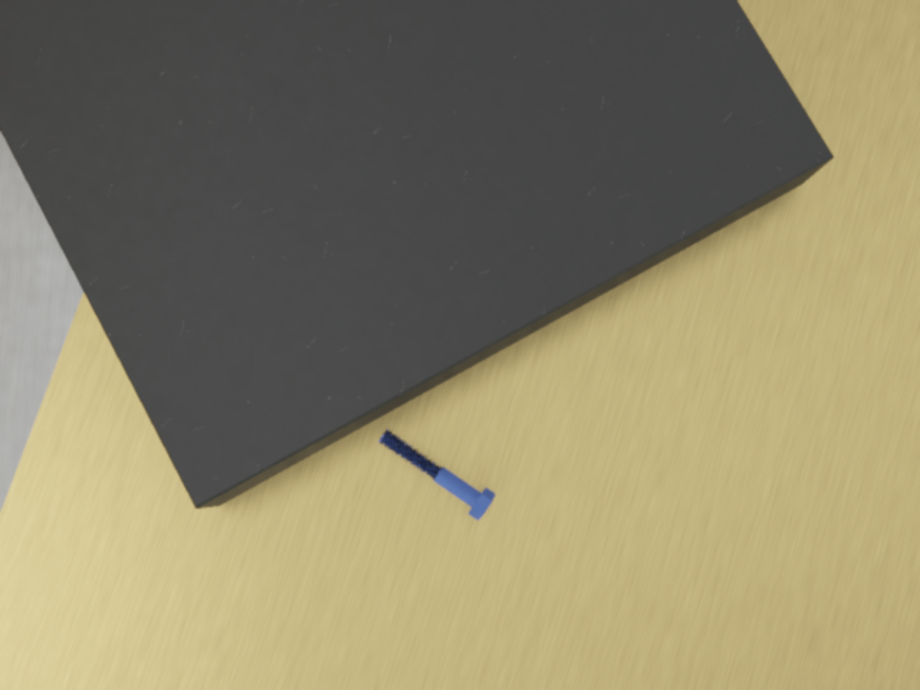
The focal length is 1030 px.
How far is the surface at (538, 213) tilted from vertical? Around 90 degrees
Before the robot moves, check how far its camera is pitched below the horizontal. Around 83 degrees
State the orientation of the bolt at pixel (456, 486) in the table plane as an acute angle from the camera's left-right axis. Around 34 degrees
